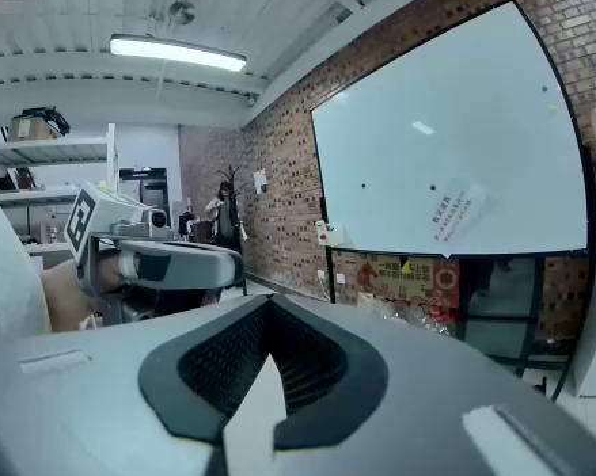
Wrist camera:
Does the gap between the lens and the paper at <455, 212> exceed 0.5 metres?
A) No
B) Yes
B
Which of point <264, 252> and point <444, 288> is the camera farther from?
A) point <444, 288>
B) point <264, 252>
B
How much further from the camera does point <154, 168> appear to be than point <401, 236>?
A) 2.10 metres
B) 3.44 metres
B
